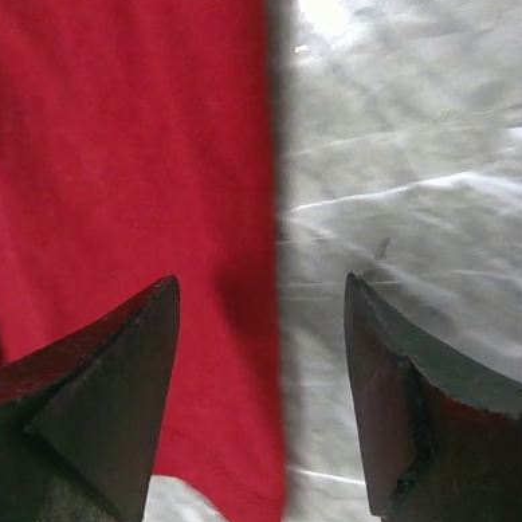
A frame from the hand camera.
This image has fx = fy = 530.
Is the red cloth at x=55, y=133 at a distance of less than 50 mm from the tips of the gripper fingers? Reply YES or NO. NO
